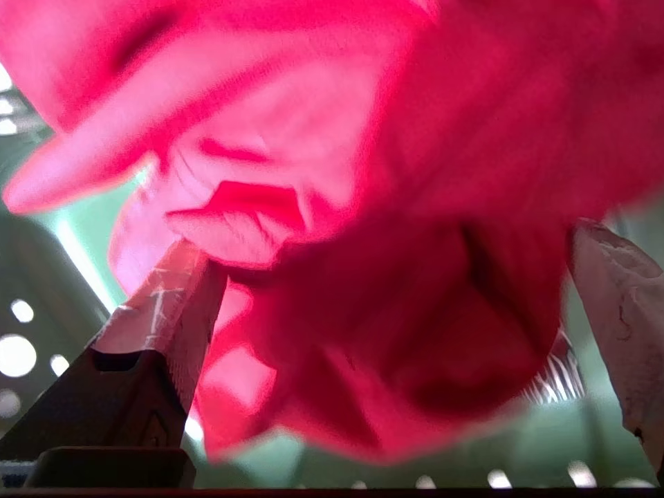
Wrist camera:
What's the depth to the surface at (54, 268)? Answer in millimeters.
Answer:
259 millimeters from the camera.
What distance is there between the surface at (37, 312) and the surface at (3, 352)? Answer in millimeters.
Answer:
It's about 24 millimeters.
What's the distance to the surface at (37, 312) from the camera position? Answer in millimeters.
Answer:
Somewhere near 257 millimeters.
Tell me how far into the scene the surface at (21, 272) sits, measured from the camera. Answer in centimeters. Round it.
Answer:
25 centimeters or so.
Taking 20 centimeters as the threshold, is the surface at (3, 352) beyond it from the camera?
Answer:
Yes
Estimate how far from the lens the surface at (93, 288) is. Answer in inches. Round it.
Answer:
Its depth is about 11 inches.
